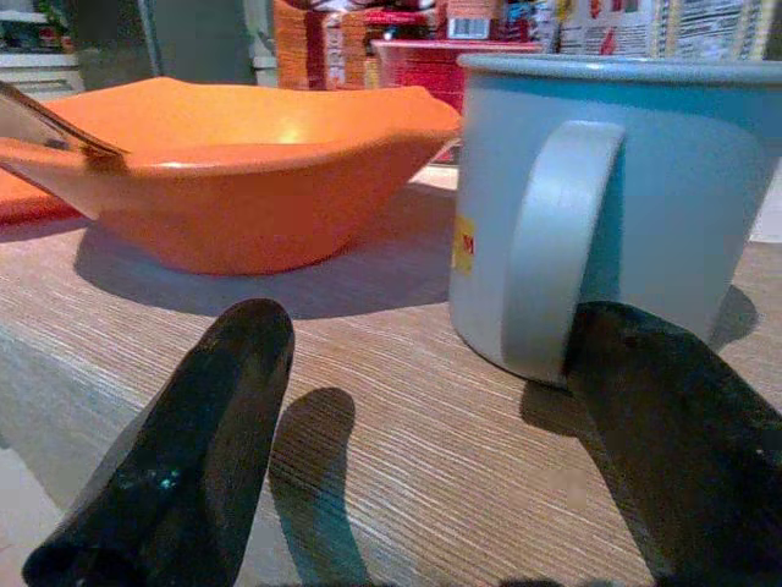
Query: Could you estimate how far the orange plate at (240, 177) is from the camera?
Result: 12.3 centimetres
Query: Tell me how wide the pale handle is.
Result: 1.4 centimetres
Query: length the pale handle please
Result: 5.5 centimetres
